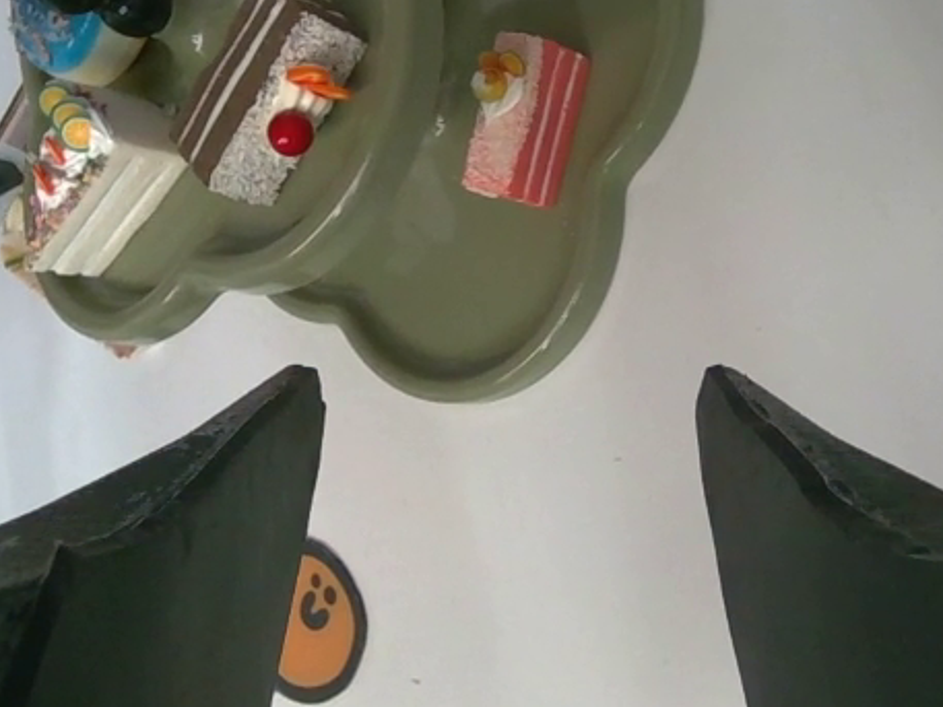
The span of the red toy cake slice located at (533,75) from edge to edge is 4.0 cm.
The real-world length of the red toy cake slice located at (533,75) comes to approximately 6.4 cm.
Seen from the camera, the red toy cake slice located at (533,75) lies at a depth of 34.9 cm.
